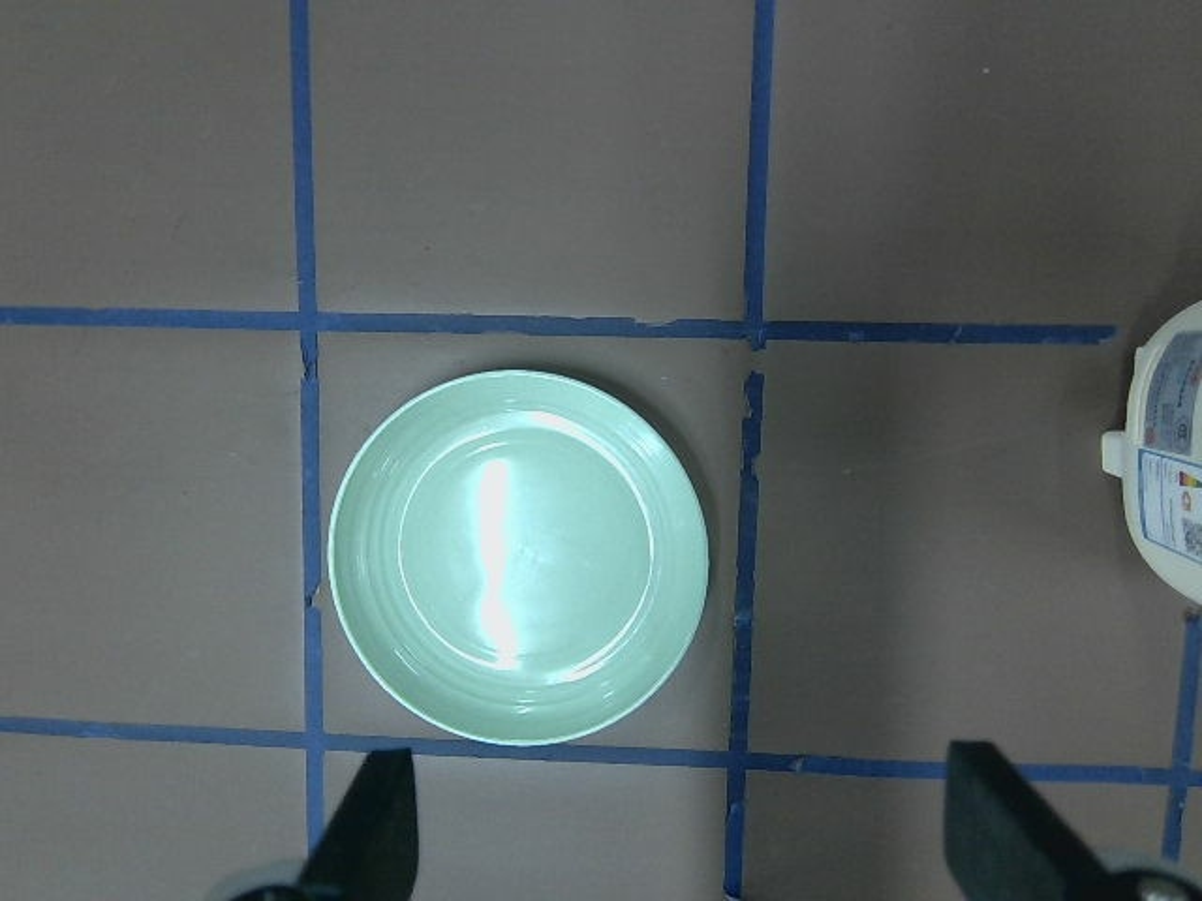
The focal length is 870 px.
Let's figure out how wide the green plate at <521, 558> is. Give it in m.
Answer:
About 0.210 m
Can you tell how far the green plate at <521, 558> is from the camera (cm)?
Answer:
About 48.7 cm
